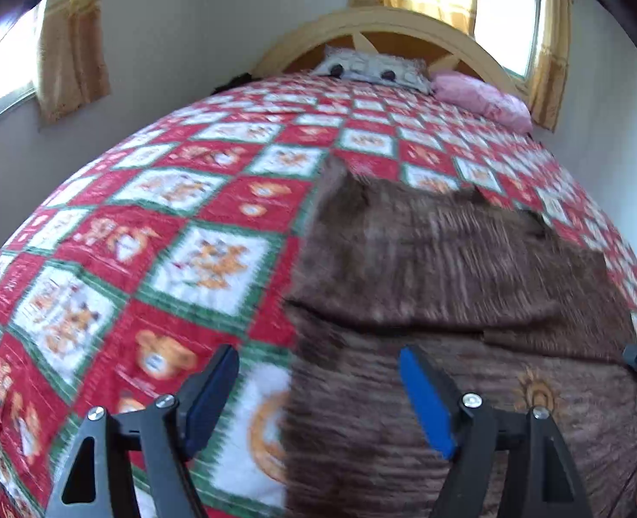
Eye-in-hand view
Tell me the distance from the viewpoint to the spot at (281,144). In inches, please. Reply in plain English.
Along the camera's viewing axis, the spot at (281,144) is 14.1 in out.
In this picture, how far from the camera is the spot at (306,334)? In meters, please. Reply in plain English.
The distance between the lens and the spot at (306,334) is 0.138 m.
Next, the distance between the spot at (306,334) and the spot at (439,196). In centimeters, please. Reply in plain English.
The distance from the spot at (306,334) to the spot at (439,196) is 21.5 cm.
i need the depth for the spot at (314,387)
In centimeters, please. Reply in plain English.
From the lens, the spot at (314,387) is about 12.1 cm away.
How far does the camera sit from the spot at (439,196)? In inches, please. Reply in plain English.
The distance between the lens and the spot at (439,196) is 10.3 in.
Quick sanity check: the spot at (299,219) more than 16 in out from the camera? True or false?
false
